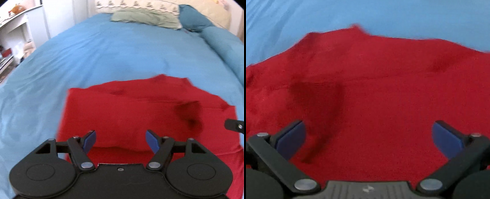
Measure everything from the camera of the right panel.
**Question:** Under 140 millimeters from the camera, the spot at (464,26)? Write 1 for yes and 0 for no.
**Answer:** 0

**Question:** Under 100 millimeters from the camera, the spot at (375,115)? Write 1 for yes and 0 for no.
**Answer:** 0

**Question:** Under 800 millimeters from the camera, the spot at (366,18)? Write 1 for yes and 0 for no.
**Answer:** 1

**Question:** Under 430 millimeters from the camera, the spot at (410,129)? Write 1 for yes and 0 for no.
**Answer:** 1

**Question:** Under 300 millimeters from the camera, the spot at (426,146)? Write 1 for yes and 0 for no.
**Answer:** 1

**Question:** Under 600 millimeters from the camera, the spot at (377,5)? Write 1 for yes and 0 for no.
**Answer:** 1

